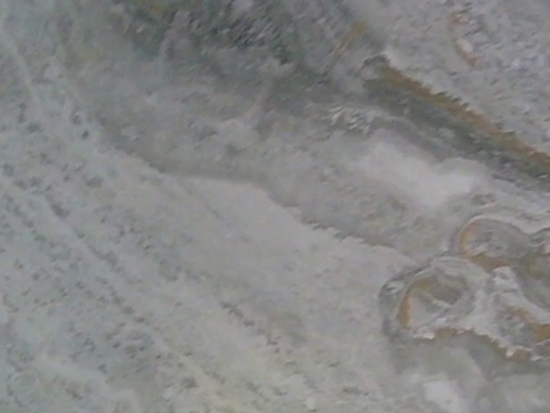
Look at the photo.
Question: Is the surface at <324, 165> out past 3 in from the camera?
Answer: yes

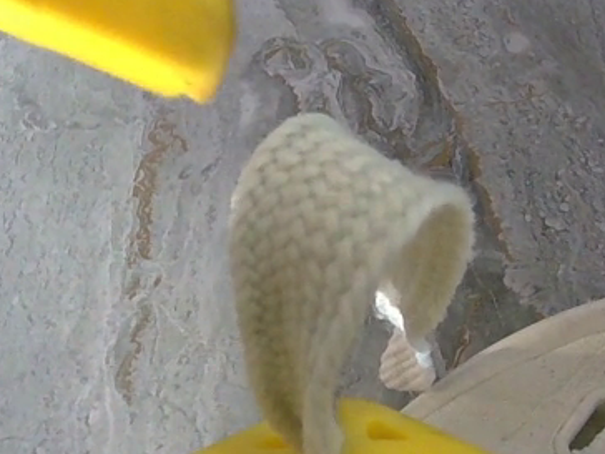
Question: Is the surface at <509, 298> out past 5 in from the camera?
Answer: yes

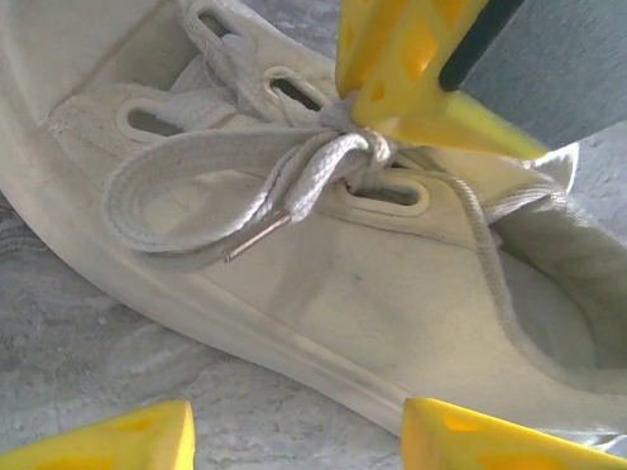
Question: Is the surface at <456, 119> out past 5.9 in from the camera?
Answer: no

